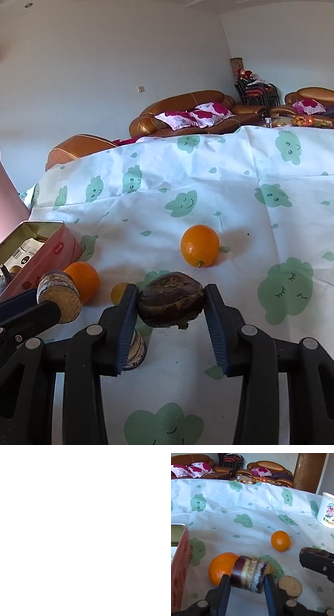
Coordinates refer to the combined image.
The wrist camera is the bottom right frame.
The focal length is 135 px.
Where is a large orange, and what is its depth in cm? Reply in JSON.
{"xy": [221, 569], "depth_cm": 14.2}
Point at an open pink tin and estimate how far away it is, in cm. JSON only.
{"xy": [175, 567], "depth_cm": 12.7}
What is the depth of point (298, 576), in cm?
19.9
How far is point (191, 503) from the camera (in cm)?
32.5
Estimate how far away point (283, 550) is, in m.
0.236
